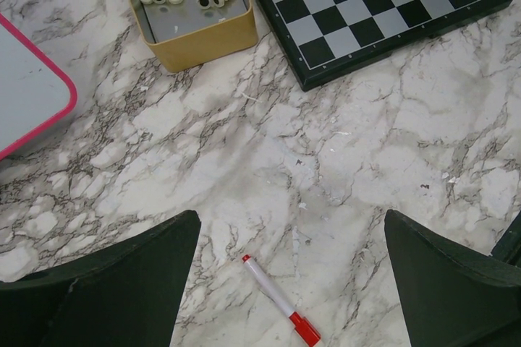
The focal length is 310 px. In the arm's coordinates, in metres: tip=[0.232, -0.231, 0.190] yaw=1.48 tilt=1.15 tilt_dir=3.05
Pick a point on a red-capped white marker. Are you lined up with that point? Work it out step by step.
Red-capped white marker: pixel (304, 328)
Going straight down, the gripper lands at: (296, 243)
Offset right in the image ~ 0.007 m
Offset up in the image ~ -0.078 m
Image right, in the arm's axes = (cos(yaw), sin(yaw)) = (cos(1.48), sin(1.48)) = (0.091, 0.996)
Image up, in the arm's axes = (-sin(yaw), cos(yaw)) = (-0.996, 0.091)
Move = offset right * image right + offset up * image up = 0.007 * (0.091, 0.996) + (-0.078) * (-0.996, 0.091) = (0.078, 0.000) m
New position = tip + move = (0.232, -0.231) + (0.078, 0.000) = (0.310, -0.231) m
Length of the move = sqrt(0.078**2 + 0.000**2) = 0.078 m
Lined up (within 0.02 m)? 0.078 >= 0.02, so no
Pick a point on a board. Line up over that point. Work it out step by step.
Board: pixel (336, 34)
Going straight down, the gripper lands at: (296, 243)
Offset right in the image ~ 0.045 m
Offset up in the image ~ 0.231 m
Image right, in the arm's axes = (cos(yaw), sin(yaw)) = (cos(1.48), sin(1.48)) = (0.091, 0.996)
Image up, in the arm's axes = (-sin(yaw), cos(yaw)) = (-0.996, 0.091)
Move = offset right * image right + offset up * image up = 0.045 * (0.091, 0.996) + 0.231 * (-0.996, 0.091) = (-0.226, 0.066) m
New position = tip + move = (0.232, -0.231) + (-0.226, 0.066) = (0.006, -0.165) m
Length of the move = sqrt((-0.226)**2 + 0.066**2) = 0.235 m
Already lined up (within 0.02 m)? 0.235 >= 0.02, so no
